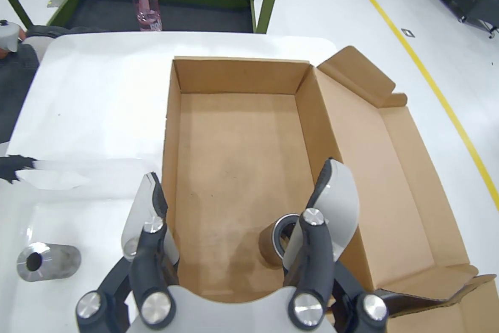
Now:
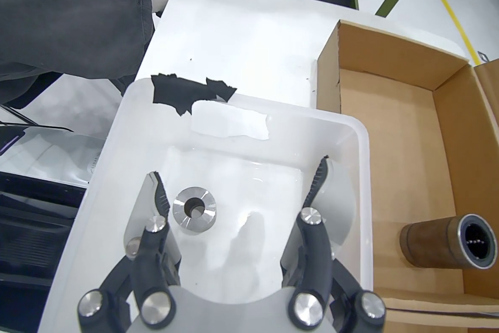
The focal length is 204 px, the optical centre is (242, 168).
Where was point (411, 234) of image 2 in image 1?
[261, 239]
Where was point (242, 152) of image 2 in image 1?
[99, 195]
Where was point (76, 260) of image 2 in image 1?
out of view
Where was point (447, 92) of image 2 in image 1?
[302, 94]
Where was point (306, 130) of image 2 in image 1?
[117, 173]
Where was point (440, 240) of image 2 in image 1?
[266, 242]
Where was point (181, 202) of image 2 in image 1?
[23, 257]
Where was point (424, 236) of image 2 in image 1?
[263, 239]
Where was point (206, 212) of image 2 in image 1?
[42, 262]
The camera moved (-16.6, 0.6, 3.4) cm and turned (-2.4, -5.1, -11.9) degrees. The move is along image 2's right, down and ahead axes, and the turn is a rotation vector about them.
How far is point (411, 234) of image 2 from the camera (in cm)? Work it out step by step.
Match in image 1: (261, 239)
Lens distortion: too large to triangulate
Depth by eye ≈ 22.0 cm
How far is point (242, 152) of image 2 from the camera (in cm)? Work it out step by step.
Match in image 1: (99, 195)
Lens distortion: small
With the camera's turn undone = (99, 195) rotated by (2.4, 5.1, 11.9) degrees = (123, 159)
Parallax in x = 123 - 242 = -119 px
Pixels from centre = 123 - 242 = -119 px
Depth = (focal length × move right - pixels from centre × move ahead) / parallax = (204 × (-16.6) - (-119) × 3.4) / (-119) = (-3386.4 - (-404.6)) / (-119) = -2981.8 / (-119) = 25.1 cm
